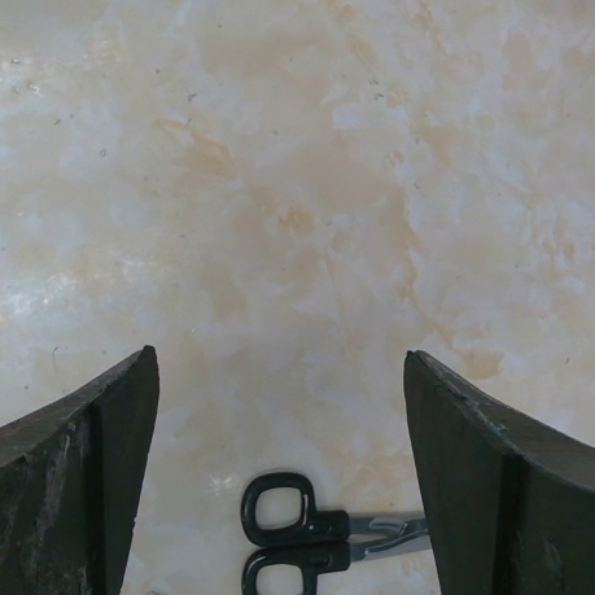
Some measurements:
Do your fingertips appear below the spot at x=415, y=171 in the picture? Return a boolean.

True

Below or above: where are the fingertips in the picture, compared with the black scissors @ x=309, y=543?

Above

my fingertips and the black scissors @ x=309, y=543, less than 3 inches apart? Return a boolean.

False

